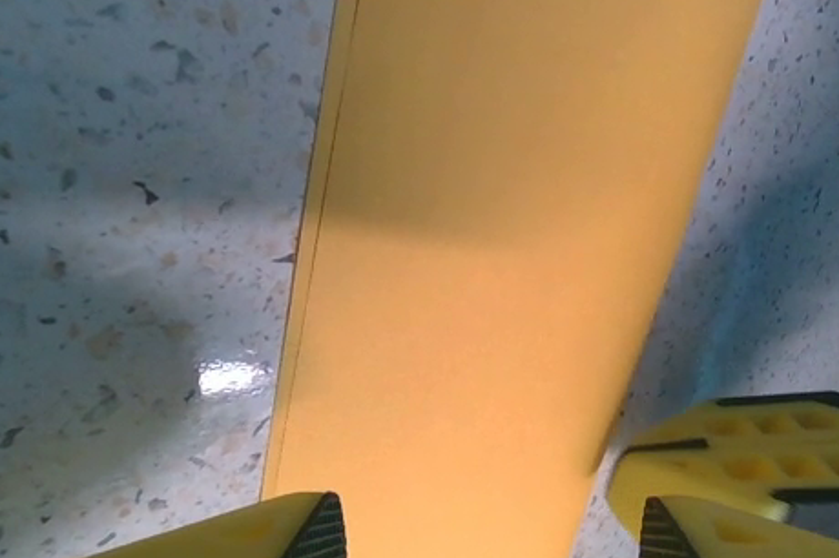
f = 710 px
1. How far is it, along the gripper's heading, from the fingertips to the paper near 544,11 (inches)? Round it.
2
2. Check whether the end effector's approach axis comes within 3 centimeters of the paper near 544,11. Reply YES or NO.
NO
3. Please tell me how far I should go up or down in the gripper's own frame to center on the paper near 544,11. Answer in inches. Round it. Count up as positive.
2
